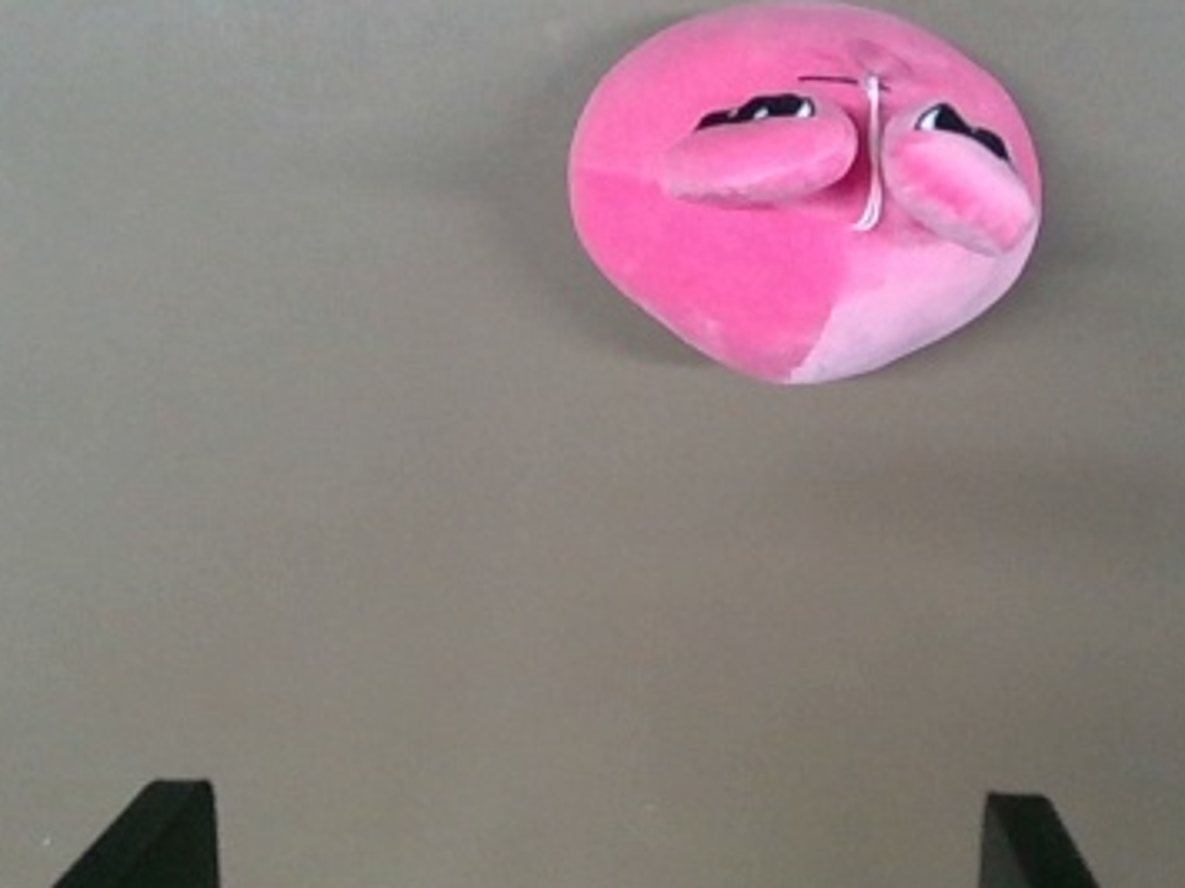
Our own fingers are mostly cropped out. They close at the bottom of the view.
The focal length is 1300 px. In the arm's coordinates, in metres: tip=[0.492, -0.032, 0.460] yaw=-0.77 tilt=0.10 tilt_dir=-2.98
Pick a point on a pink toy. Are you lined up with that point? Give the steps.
Pink toy: pixel (799, 178)
Going straight down, the gripper lands at: (717, 356)
Offset right in the image ≈ 0.032 m
Offset up in the image ≈ 0.084 m
Image right, in the arm's axes = (cos(yaw), sin(yaw)) = (cos(-0.77), sin(-0.77)) = (0.718, -0.696)
Image up, in the arm's axes = (-sin(yaw), cos(yaw)) = (0.696, 0.718)
Move = offset right × image right + offset up × image up = 0.032 × (0.718, -0.696) + 0.084 × (0.696, 0.718) = (0.081, 0.038) m
Target = tip + move = (0.492, -0.032) + (0.081, 0.038) = (0.573, 0.006) m
Distance to move = √(0.081² + 0.038²) = 0.089 m
Lined up (within 0.02 m)? 0.089 ≥ 0.02, so no
